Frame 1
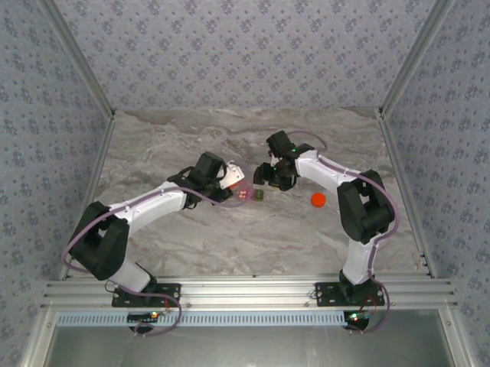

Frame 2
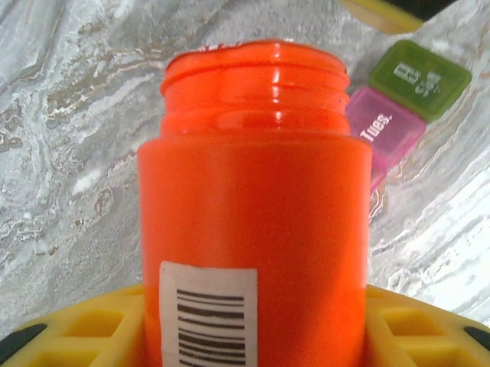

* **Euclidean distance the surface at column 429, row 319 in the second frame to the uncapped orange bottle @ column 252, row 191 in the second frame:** 49 mm
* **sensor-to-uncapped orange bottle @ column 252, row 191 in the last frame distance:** 53 mm
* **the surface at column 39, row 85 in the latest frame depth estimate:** 277 mm
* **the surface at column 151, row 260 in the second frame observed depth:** 61 mm
